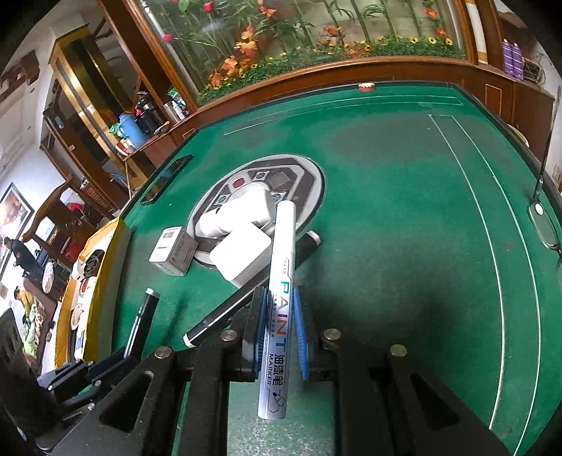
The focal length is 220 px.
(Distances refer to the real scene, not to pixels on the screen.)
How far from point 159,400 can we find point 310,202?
207 mm

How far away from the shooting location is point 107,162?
115.44 inches

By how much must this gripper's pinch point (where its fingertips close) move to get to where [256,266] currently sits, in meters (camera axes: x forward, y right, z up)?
(0.046, -0.021, 0.012)

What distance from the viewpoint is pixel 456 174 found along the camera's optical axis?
16.8 cm

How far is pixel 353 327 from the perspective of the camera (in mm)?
131

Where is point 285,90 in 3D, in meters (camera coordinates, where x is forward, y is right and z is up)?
(1.006, 0.031, 0.810)

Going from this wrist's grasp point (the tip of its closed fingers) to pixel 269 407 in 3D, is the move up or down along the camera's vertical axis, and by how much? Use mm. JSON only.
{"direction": "down", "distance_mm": 49}

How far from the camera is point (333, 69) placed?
0.833 meters

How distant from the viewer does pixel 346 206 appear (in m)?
0.200

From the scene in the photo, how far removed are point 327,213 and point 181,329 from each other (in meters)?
0.182

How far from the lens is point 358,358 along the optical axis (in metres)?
0.063

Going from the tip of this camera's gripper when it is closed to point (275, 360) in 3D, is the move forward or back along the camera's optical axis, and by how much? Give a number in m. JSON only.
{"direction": "back", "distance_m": 0.032}

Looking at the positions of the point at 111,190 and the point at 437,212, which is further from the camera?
the point at 111,190

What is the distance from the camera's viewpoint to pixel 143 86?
1.283 meters

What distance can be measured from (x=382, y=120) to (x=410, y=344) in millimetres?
316

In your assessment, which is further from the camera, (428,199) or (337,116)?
(337,116)

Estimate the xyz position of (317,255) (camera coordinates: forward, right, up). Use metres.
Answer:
(0.178, 0.031, -0.017)

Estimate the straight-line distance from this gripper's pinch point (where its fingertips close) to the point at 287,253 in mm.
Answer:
27

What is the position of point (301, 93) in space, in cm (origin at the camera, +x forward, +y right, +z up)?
(47.7, 5.6, 37.5)

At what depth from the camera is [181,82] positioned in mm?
1086

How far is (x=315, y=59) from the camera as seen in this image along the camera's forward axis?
87.1 cm

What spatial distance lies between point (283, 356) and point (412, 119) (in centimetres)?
35.7

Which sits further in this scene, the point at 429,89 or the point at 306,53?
the point at 306,53

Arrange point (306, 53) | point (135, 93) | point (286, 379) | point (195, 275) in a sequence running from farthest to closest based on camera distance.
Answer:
point (135, 93), point (306, 53), point (195, 275), point (286, 379)

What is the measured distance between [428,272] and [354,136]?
0.725ft

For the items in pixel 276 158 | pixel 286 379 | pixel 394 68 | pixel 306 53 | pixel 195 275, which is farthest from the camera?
pixel 306 53

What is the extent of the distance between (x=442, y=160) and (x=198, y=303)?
1.013 feet
